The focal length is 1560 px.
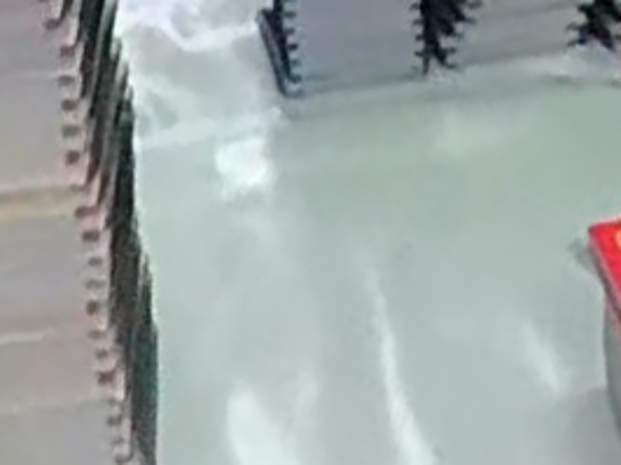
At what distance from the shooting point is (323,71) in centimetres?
96.6

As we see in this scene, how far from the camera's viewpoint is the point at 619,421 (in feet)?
2.22

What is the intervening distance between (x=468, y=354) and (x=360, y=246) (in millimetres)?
108

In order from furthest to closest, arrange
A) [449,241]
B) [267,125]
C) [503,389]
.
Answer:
[267,125] → [449,241] → [503,389]

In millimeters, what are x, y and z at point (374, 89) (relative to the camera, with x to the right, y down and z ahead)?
(40, -88, 964)

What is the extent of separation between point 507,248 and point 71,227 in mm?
297

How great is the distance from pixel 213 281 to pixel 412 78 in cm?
24.3

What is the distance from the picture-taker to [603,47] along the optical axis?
0.96 metres

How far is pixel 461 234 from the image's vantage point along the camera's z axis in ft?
2.78

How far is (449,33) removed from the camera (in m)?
0.97

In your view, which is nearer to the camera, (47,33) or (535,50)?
(47,33)

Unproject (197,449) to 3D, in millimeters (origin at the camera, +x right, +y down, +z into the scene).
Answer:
(-51, 98, 709)

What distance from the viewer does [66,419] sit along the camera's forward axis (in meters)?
0.65

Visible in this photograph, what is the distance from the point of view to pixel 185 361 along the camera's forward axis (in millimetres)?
762

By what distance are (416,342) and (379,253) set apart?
0.08 metres

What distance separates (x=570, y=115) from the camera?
0.91 metres

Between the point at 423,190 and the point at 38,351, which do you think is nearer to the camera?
the point at 38,351

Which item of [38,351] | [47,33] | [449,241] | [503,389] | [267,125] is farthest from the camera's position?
[267,125]

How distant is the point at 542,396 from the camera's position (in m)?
0.72

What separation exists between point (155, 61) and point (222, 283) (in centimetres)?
26.8

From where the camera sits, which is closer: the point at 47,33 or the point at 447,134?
the point at 47,33

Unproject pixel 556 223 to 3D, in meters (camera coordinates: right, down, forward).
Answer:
(0.131, -0.005, 0.834)

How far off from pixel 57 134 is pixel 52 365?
10.5 cm
